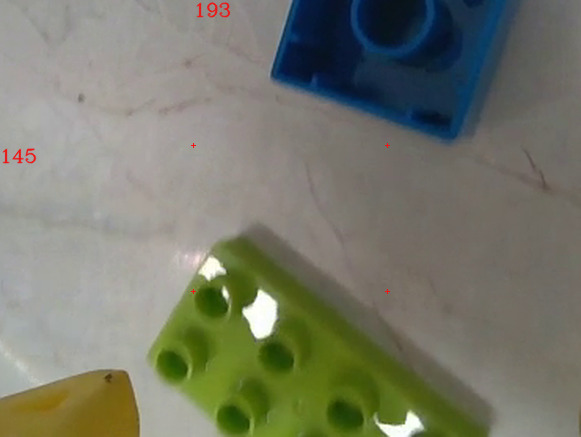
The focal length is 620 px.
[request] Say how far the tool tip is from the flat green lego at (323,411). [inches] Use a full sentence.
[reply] The flat green lego at (323,411) sits 0.8 in from the gripper's fingertips.
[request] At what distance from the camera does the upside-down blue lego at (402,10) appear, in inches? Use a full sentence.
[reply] Looking through the camera, the upside-down blue lego at (402,10) is about 4.2 in away.
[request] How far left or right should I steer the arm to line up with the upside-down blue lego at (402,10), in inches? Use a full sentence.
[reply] The sideways correction needed to align the end effector with the upside-down blue lego at (402,10) is 0.3 in right.
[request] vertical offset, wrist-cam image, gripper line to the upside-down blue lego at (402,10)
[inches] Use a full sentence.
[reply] The vertical component of the upside-down blue lego at (402,10)'s offset from the gripper axis, in the wrist image, is 2.0 in up.
